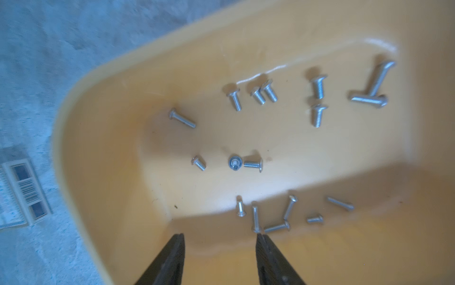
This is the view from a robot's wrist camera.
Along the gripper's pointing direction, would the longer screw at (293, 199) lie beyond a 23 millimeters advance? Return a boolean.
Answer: true
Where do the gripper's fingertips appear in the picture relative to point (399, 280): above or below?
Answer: above
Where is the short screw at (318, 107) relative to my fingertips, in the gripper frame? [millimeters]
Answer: 75 millimeters right, then 59 millimeters up, then 61 millimeters forward
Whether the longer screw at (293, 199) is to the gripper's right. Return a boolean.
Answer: true
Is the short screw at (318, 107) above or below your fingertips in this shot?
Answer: above
